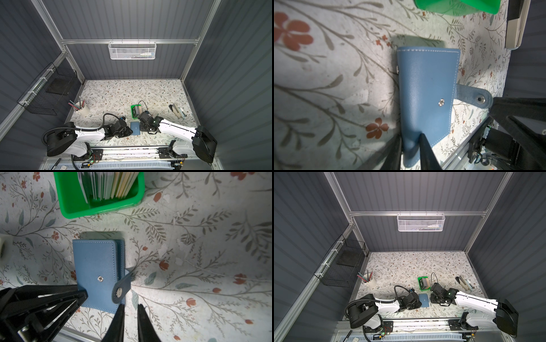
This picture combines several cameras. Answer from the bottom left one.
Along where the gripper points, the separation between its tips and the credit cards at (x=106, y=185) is 2 inches.
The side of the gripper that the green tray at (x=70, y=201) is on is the left.
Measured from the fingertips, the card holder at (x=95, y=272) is 3 inches away.
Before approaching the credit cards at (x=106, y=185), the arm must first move 1 inch left and 4 inches up.
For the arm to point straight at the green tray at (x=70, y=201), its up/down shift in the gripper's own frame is 4 inches up.
